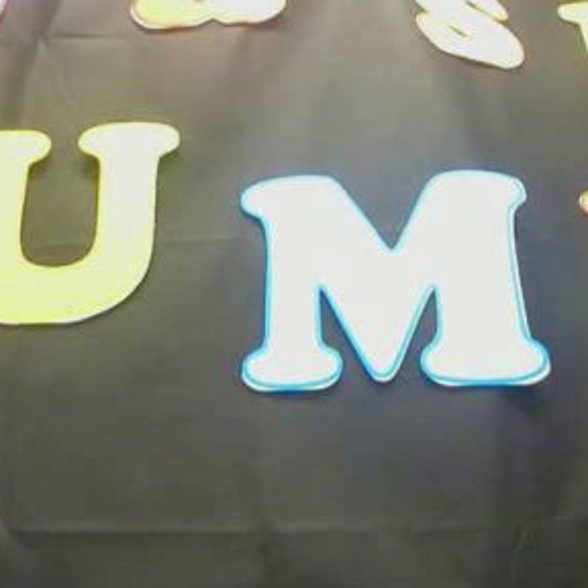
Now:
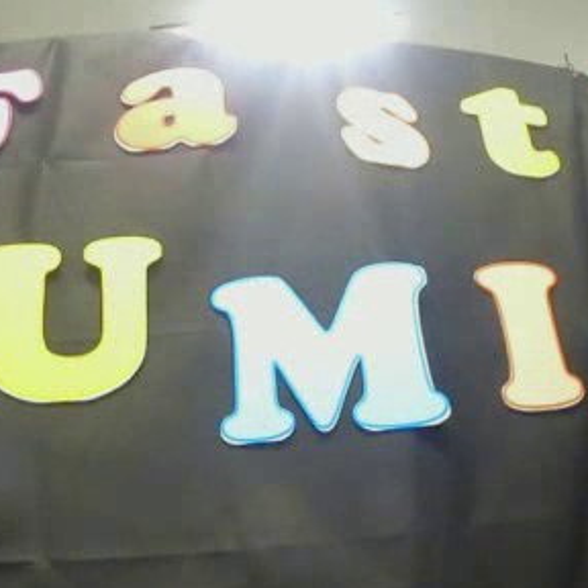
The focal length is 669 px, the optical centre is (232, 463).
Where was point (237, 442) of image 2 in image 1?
[264, 387]
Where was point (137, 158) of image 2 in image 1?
[157, 36]
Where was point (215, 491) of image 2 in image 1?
[230, 451]
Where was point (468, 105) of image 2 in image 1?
[567, 12]
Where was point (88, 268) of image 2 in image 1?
[84, 158]
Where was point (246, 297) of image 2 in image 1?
[286, 199]
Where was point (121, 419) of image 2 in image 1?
[113, 349]
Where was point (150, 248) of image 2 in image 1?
[164, 136]
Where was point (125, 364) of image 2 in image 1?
[122, 278]
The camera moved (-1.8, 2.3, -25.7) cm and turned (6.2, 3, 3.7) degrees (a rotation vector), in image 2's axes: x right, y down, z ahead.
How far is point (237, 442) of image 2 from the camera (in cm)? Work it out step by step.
In image 1: (264, 387)
Lens distortion: too large to triangulate
Depth by eye ≈ 103.0 cm
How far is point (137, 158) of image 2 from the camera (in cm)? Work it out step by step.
In image 1: (157, 36)
Lens distortion: too large to triangulate
Depth by eye ≈ 111.0 cm
